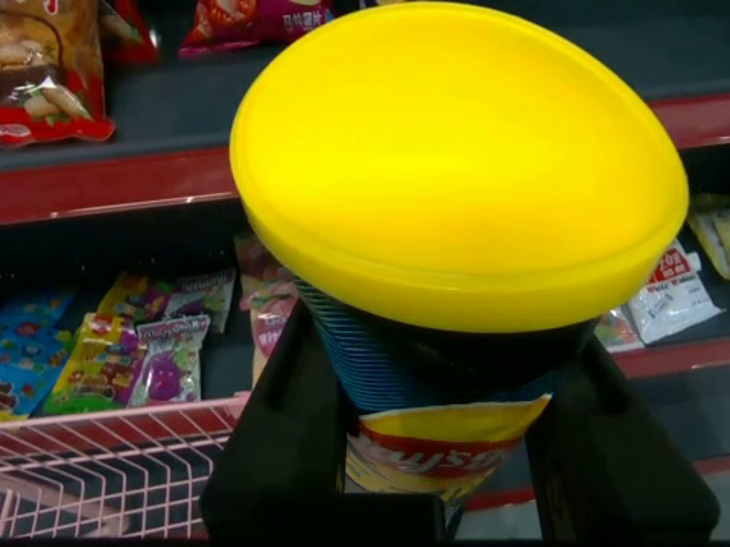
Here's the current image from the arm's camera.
Please report the distance between the lens and the point at <206, 152>. Reply in plain English.
Roughly 0.383 meters from the viewpoint.
Please tell me the depth of the point at <703, 274> as seen from the camera. Reply in plain English.
Estimated at 0.761 meters.
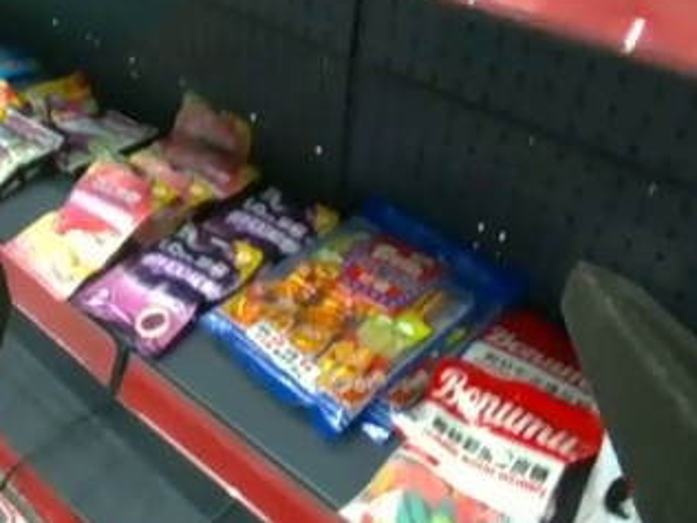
Please report the distance between the lens and the point at <7, 473>. Reply in plain English.
Roughly 0.950 meters from the viewpoint.
Please tell me the depth of the point at <426, 389> as seen from the camera. Reply in plain English.
Estimated at 0.569 meters.
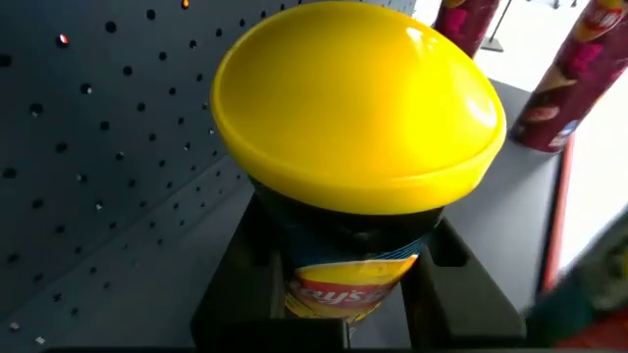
Please report the distance between the lens and the point at <96, 29>. Reply in plain English.
Roughly 0.184 meters from the viewpoint.
Please tell me the depth of the point at <116, 170> as seen from the camera. Reply in plain English.
Estimated at 0.229 meters.
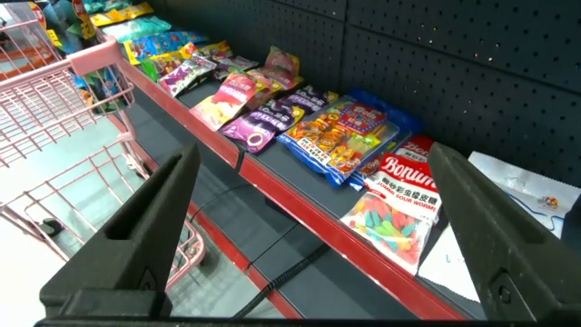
Please report the distance between the lens and the red gummy bag at <394, 204>. Reply in plain English.
Roughly 0.460 meters from the viewpoint.
Please tell me the depth of the point at <339, 312> as seen from the camera. Reply in plain English.
Estimated at 0.755 meters.
